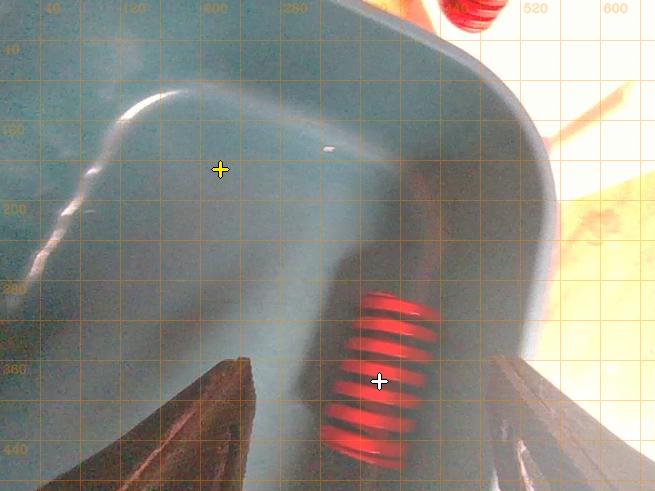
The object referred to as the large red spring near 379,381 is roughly 5.3 cm long.
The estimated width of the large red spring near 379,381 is 3.0 cm.
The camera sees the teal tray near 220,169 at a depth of 17.6 cm.
